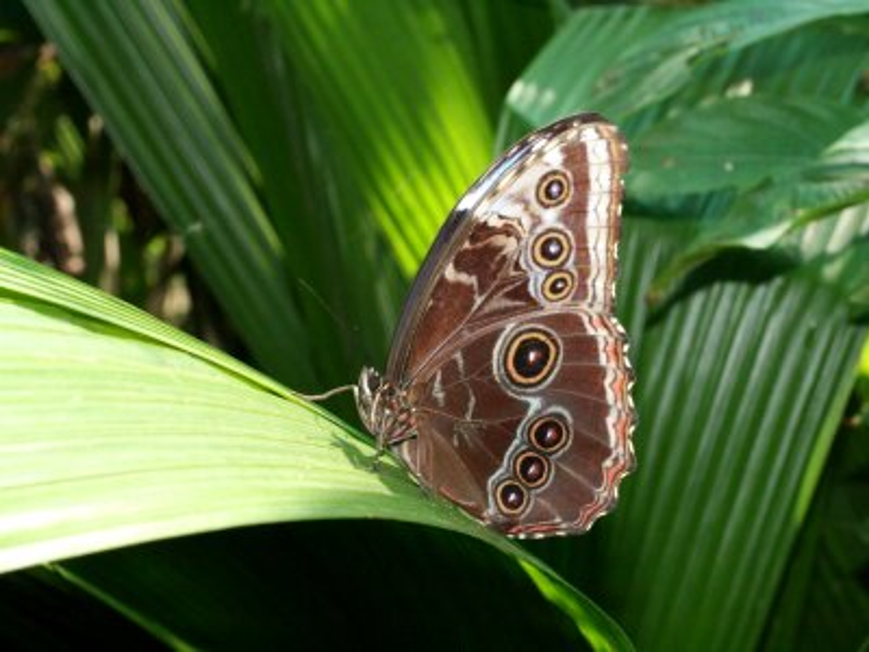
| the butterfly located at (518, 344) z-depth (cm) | 41.7 |
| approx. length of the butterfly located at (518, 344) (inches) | 3.2 |
